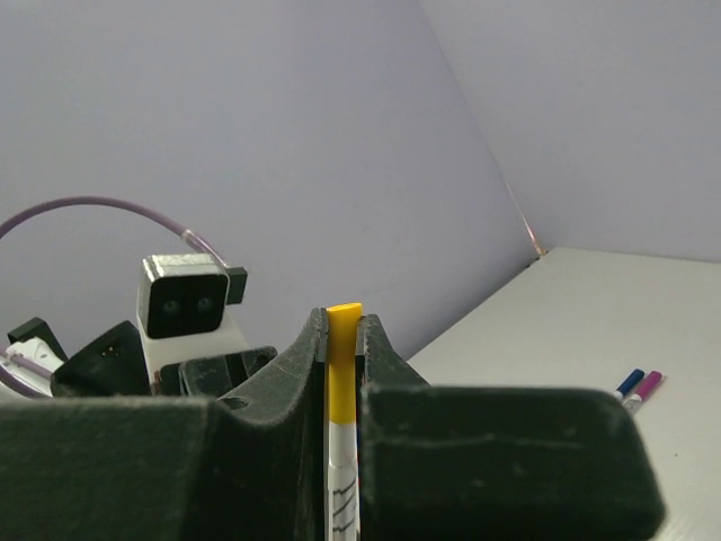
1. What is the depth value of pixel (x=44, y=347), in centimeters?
Around 43.1cm.
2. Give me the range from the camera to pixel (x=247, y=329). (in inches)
Estimated at 31.0in.
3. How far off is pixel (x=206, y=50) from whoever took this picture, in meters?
About 0.709m.
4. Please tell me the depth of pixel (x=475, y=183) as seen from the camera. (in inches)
Approximately 36.2in.
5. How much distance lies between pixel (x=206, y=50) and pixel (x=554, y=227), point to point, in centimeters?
That's roughly 72.7cm.
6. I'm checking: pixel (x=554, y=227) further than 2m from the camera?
Nope
